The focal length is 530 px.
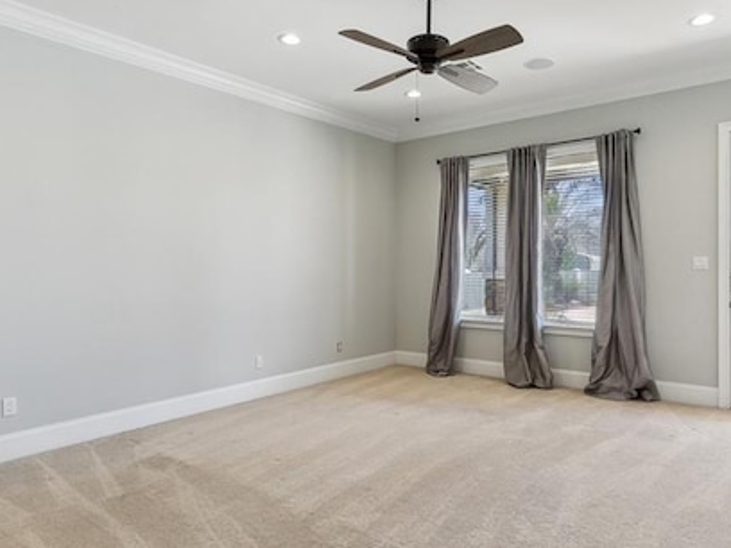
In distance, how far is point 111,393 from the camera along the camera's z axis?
406cm

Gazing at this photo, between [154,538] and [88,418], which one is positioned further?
[88,418]

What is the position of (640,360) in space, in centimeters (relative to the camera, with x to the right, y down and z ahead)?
(248, 78, 465)

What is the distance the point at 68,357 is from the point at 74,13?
7.63 ft

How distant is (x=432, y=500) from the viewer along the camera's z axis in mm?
2769

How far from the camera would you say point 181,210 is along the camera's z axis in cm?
448

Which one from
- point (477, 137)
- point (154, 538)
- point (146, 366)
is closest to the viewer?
point (154, 538)

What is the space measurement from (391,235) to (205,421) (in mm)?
3231

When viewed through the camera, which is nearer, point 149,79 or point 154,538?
point 154,538

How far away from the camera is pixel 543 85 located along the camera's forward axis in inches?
194

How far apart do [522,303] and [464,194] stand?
1.42 metres

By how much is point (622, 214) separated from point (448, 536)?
359 cm

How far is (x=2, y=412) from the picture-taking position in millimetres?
3528

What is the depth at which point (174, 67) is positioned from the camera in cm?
440

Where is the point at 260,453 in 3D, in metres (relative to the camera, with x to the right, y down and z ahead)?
(-0.68, 1.18, 3.52)

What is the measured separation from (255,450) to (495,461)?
158 centimetres

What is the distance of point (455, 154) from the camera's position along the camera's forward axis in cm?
612

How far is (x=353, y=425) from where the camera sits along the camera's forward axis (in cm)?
411

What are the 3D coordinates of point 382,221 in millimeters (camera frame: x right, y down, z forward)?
(220, -640, 6441)

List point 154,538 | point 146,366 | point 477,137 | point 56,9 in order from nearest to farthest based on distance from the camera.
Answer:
point 154,538
point 56,9
point 146,366
point 477,137

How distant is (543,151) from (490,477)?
3517mm

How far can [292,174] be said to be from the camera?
5.40 m

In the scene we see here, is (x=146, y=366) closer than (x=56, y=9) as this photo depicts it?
No
